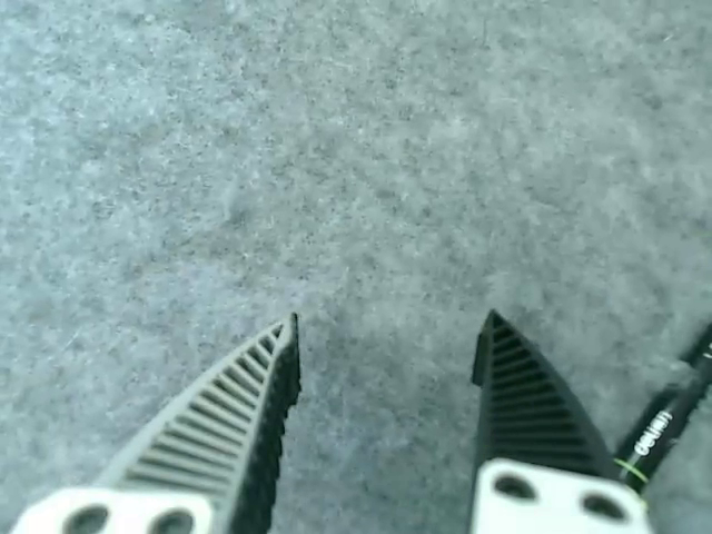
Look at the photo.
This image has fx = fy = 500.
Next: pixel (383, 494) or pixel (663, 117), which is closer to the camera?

pixel (383, 494)

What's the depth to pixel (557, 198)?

155 mm

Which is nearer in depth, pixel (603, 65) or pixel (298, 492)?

pixel (298, 492)

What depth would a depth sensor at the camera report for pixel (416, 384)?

142 mm

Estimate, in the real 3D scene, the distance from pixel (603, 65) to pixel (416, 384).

120 mm

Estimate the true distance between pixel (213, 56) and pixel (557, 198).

115 mm

